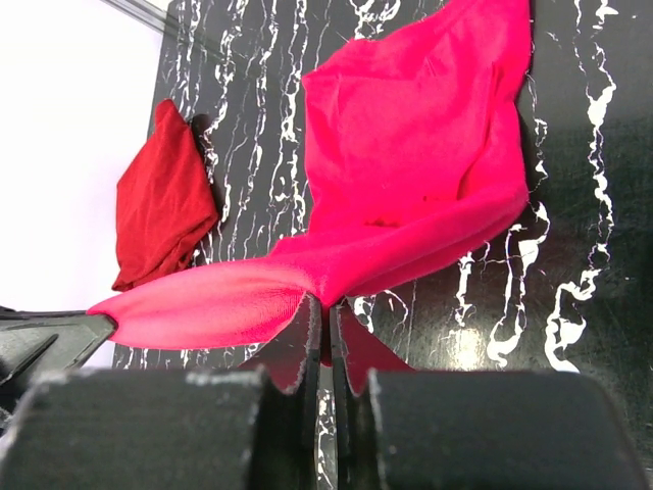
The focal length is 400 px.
Report the depth value at the point at (381,202).
1. 0.203 m 2. 0.336 m
Answer: 2
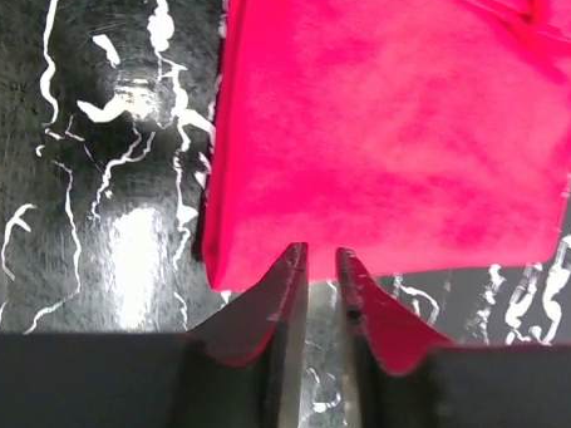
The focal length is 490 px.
Report the depth value at the point at (339,364).
1. 0.268 m 2. 0.563 m 3. 0.061 m 4. 0.127 m
Answer: 1
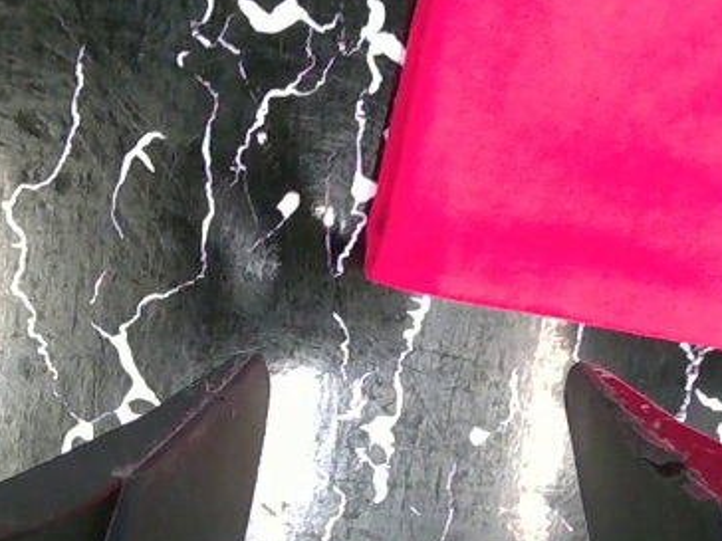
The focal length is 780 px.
Report the depth value at the point at (379,530).
1. 0.342 m 2. 0.229 m 3. 0.103 m 4. 0.154 m
Answer: 2
